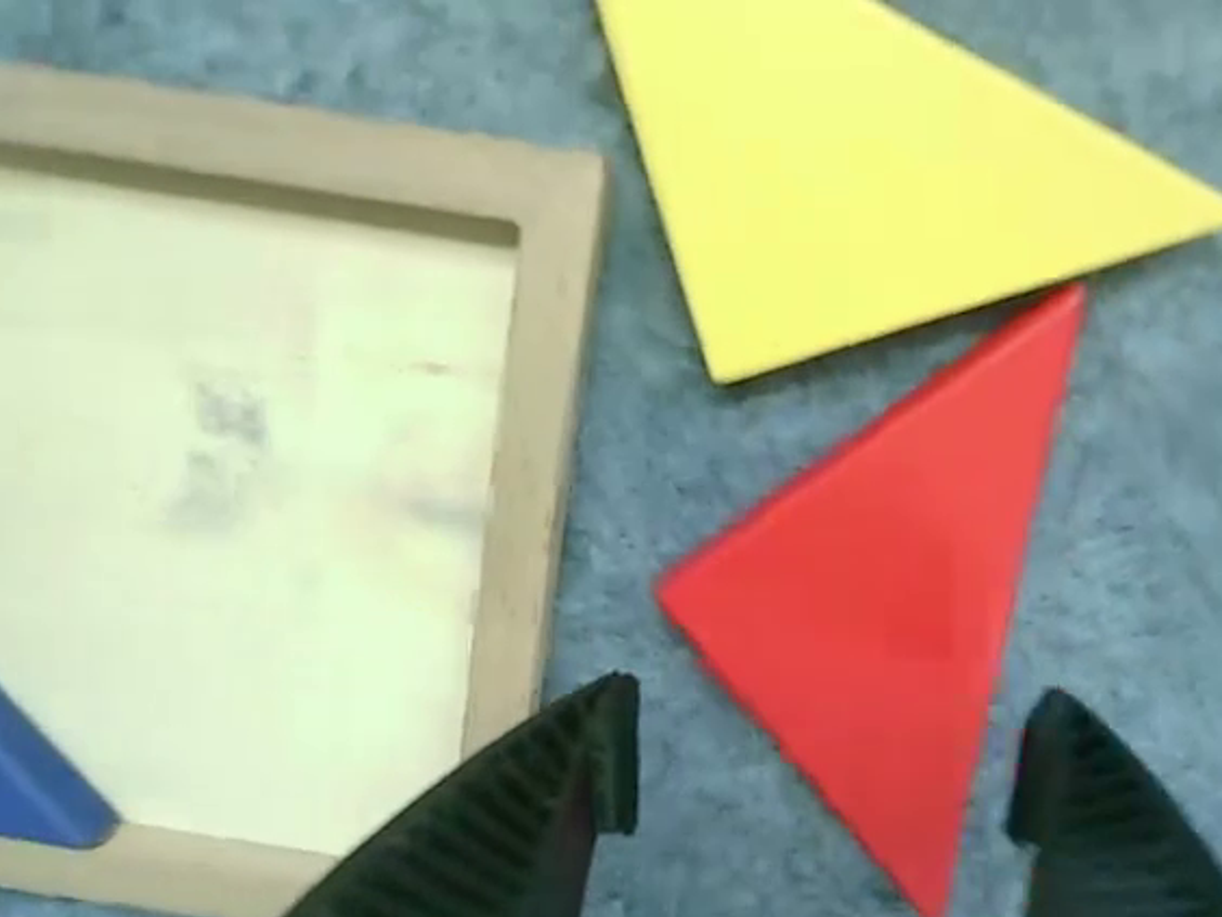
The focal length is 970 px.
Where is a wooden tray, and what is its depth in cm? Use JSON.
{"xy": [282, 334], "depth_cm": 13.5}
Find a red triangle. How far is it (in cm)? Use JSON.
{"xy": [852, 605], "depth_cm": 13.6}
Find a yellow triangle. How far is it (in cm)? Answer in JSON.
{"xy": [861, 183], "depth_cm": 12.1}
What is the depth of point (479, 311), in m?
0.13
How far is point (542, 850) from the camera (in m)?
0.09
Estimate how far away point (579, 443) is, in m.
0.14
